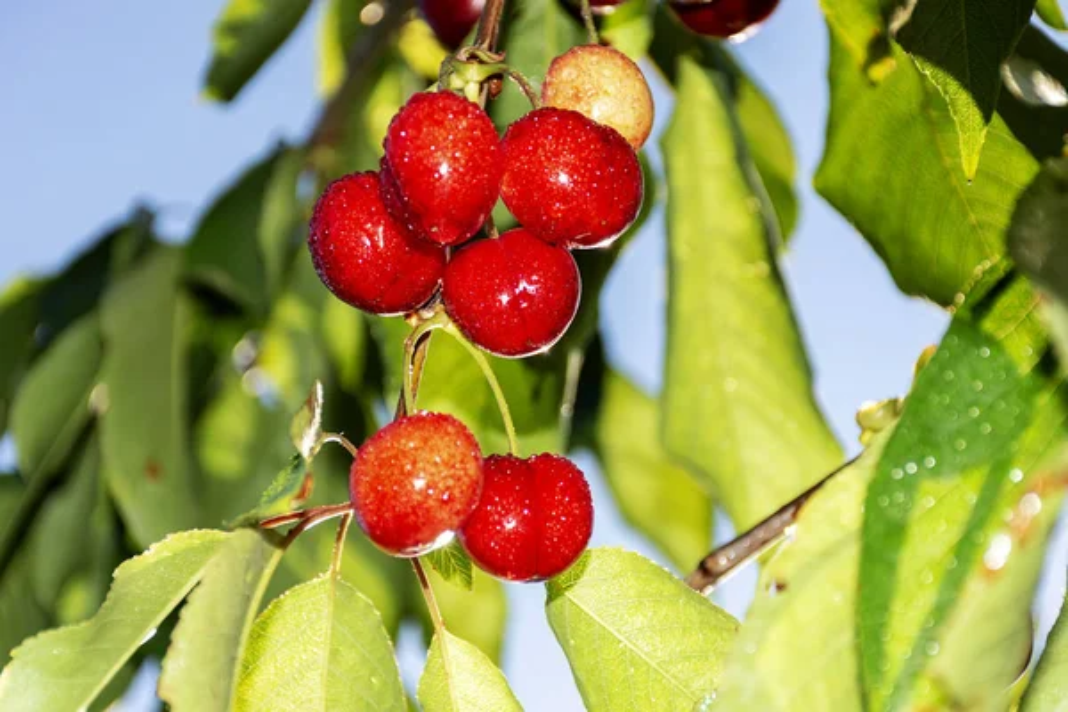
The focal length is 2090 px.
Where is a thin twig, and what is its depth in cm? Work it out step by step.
Location: (752, 542)
Edge pixels: (693, 588), (855, 460)
Apparent size = sqrt((855 - 693)^2 + (588 - 460)^2) = 206 px
True size: about 3.6 cm
Depth = focal length * true size / apparent size = 2090 * 3.6 / 206 = 36.5 cm
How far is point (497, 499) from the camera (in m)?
0.312
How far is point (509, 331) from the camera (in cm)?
31.1
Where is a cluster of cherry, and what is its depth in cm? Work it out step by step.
Location: (485, 296)
Edge pixels: (442, 542), (554, 61)
Apparent size = sqrt((554 - 442)^2 + (542 - 61)^2) = 494 px
True size: about 7.3 cm
Depth = focal length * true size / apparent size = 2090 * 7.3 / 494 = 30.9 cm
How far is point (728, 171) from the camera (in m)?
0.475
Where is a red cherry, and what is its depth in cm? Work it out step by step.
Location: (442, 166)
Edge pixels: (438, 91), (444, 244)
Apparent size = sqrt((444 - 438)^2 + (244 - 91)^2) = 153 px
True size: about 2.2 cm
Depth = focal length * true size / apparent size = 2090 * 2.2 / 153 = 30.1 cm
